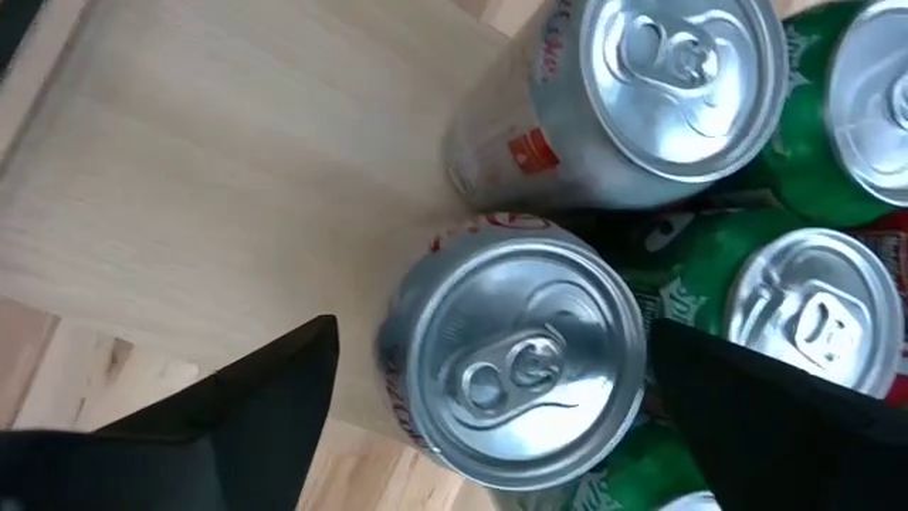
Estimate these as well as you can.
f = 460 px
The silver can at pixel <512, 341> is fixed in place; which horizontal direction should the red Coca-Cola can at pixel <884, 234> be shifted to reach it?
Answer: Left
Which way does the red Coca-Cola can at pixel <884, 234> need to move relative to the camera to reach the silver can at pixel <512, 341>, farther or closer?
Answer: Closer
In this photo, would you say the silver can at pixel <512, 341> is down or up from the red Coca-Cola can at pixel <884, 234>?
Answer: Down
